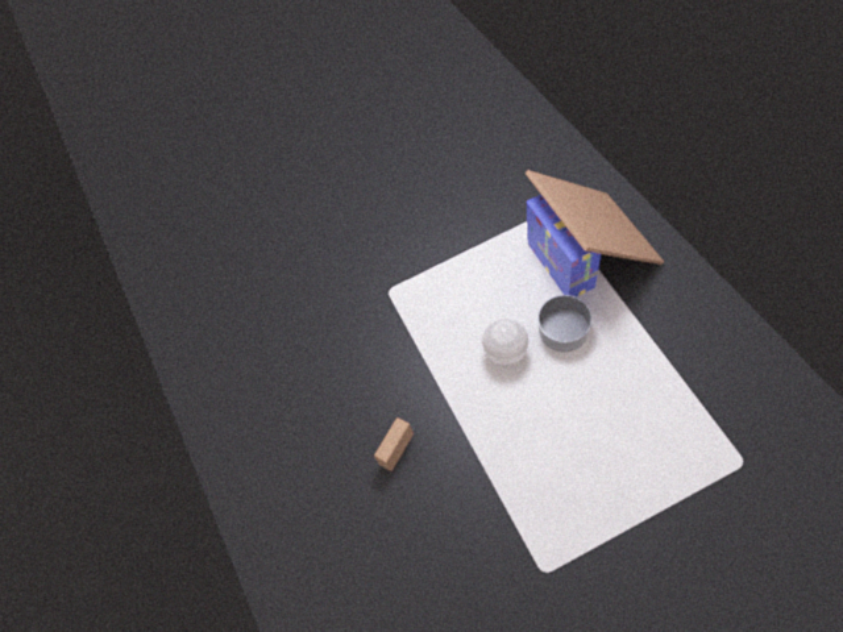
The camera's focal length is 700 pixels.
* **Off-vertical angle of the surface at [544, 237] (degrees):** 1
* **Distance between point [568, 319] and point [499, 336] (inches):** 4
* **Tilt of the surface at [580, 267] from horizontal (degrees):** 90
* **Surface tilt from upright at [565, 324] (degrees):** 90
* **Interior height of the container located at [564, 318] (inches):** 1
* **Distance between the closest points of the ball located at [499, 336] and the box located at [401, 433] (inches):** 5
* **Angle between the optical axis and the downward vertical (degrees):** 30
